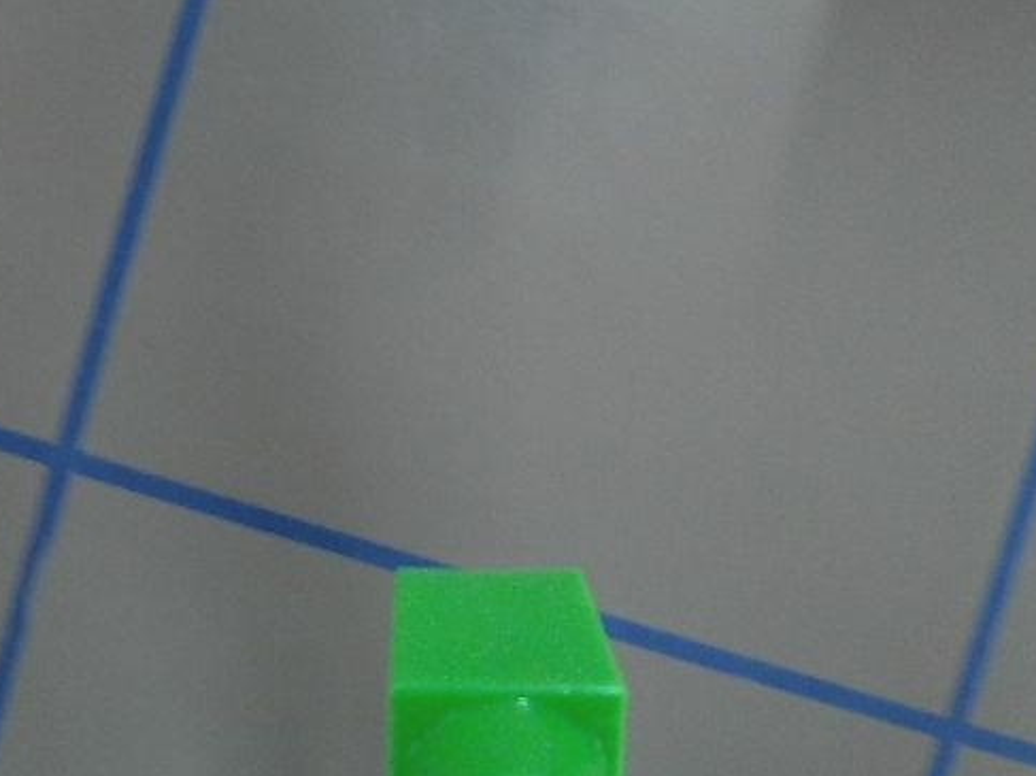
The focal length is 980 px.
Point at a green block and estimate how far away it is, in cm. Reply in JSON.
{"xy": [507, 694], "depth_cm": 16.6}
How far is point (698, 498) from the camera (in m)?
0.423
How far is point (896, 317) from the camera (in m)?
0.421
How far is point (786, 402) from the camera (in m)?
0.422
